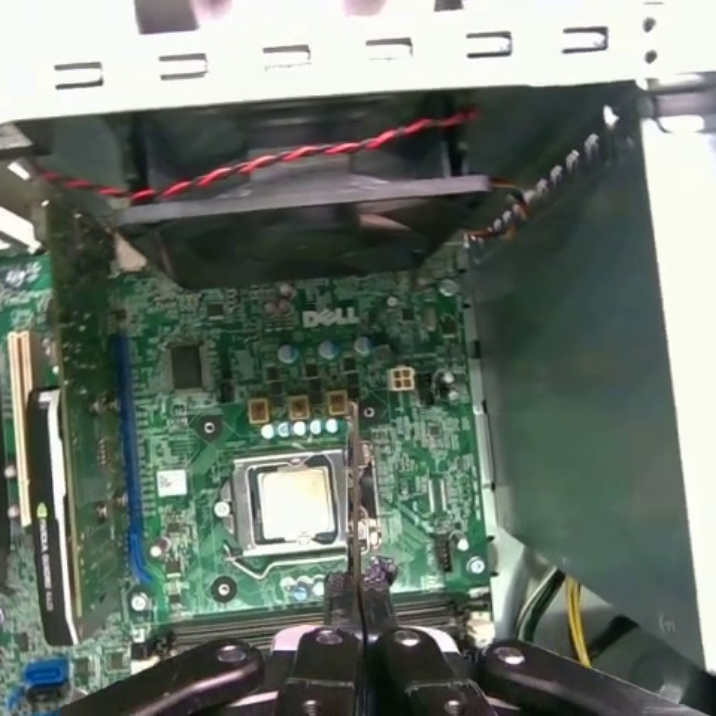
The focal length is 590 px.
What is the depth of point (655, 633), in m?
0.157
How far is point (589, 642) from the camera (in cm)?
28.7
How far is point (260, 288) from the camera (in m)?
0.279
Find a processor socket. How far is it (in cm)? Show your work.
Location: (288, 495)
Opposite edges: (282, 453), (290, 553)
Apparent size = sqrt((290 - 282)**2 + (553 - 453)**2) = 100 px
True size ~ 4.5 cm
Depth = focal length * true size / apparent size = 590 * 4.5 / 100 = 26.6 cm
